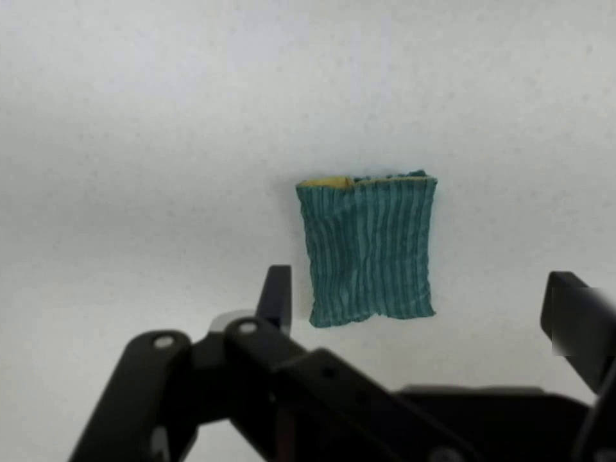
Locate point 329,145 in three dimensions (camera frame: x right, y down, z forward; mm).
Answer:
(13, -52, 283)

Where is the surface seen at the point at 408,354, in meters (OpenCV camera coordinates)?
(0.073, 0.089, 0.337)

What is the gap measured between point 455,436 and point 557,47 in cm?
23.8

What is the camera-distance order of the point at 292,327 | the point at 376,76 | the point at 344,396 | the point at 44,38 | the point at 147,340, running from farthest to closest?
1. the point at 292,327
2. the point at 44,38
3. the point at 376,76
4. the point at 147,340
5. the point at 344,396

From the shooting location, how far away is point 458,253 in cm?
29.8

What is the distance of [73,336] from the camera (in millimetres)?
382

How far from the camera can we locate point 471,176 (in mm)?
276

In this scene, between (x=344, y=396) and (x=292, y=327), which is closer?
(x=344, y=396)

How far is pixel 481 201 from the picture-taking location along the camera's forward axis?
28.2 centimetres

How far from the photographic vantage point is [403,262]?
288 millimetres

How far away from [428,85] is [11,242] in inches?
12.14

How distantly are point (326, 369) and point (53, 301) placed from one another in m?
0.342

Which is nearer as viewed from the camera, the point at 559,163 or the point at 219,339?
the point at 219,339

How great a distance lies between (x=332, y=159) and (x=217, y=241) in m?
0.099

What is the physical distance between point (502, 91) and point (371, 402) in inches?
8.82

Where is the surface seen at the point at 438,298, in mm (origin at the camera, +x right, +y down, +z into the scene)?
(88, 46, 314)

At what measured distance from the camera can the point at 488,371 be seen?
331 mm

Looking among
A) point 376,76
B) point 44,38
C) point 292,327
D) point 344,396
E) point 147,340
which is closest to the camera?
point 344,396

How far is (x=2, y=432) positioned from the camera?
1.466 ft

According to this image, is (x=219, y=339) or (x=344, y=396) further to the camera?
(x=219, y=339)

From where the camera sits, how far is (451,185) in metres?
0.281

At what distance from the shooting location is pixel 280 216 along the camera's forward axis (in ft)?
1.011

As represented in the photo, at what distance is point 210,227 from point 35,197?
0.402 ft
